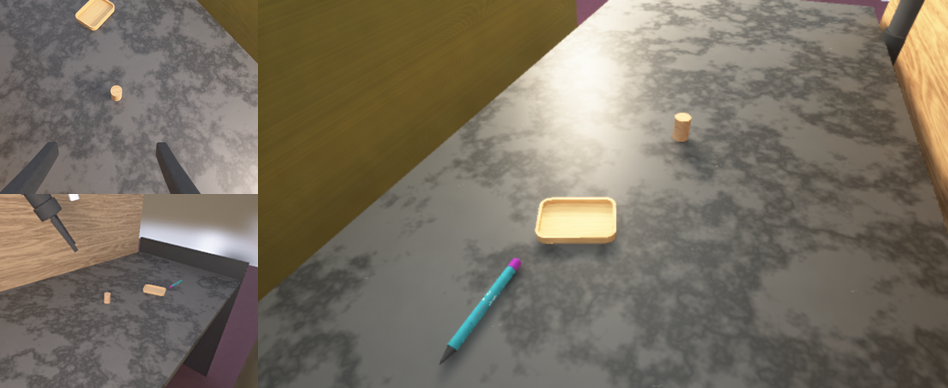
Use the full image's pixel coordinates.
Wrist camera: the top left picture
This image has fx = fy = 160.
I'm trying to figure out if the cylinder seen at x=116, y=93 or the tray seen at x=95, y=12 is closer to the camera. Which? the cylinder
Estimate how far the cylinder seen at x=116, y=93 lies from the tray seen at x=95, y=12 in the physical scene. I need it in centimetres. 27.8 cm
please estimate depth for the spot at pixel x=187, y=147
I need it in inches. 15.4 in
